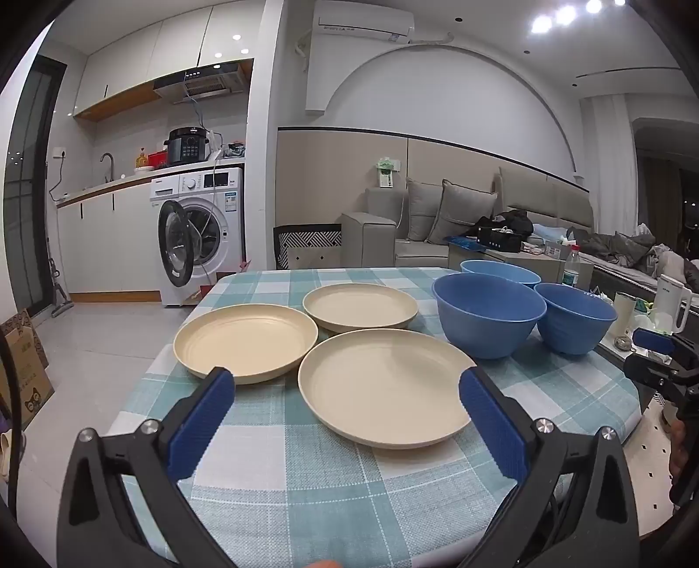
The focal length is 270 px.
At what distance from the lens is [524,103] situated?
1853 millimetres

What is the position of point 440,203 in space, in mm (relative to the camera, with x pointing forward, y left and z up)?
(1642, -615, 576)

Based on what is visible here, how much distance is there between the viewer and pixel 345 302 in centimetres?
51.3

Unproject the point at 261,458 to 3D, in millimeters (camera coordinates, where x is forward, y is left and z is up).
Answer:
(183, 72, -139)

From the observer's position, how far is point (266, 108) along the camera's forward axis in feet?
4.07

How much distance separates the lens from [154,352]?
1.02 meters

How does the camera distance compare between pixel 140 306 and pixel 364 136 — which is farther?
pixel 364 136

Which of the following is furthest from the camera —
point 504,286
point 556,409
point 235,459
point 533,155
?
point 533,155

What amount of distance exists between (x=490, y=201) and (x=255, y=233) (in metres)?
1.60

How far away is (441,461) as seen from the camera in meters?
0.18

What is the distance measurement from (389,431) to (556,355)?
0.32 metres

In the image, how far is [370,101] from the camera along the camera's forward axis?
177.9 centimetres

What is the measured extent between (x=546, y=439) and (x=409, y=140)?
2.28 metres

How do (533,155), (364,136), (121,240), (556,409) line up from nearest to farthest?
(556,409), (121,240), (364,136), (533,155)

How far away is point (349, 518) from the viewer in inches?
5.35

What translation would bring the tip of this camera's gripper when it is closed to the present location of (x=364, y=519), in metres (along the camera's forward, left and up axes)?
(0.005, -0.012, -0.123)

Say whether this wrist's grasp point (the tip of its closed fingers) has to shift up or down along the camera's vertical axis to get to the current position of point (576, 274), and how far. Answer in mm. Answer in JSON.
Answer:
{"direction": "up", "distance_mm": 93}

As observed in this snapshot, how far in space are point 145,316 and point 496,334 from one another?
182.3cm

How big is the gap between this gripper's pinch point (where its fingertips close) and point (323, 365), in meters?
0.18

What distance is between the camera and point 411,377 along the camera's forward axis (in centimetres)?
29.2

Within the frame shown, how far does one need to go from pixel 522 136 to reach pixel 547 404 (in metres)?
2.91

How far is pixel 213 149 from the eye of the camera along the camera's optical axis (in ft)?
4.89

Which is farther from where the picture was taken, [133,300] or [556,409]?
[133,300]

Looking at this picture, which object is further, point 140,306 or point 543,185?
point 543,185

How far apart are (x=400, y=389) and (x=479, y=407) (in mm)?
197

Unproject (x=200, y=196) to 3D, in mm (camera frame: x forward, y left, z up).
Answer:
(1299, 839, 538)

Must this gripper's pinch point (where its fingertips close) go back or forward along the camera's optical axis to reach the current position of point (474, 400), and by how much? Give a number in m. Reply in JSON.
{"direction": "back", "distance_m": 0.038}
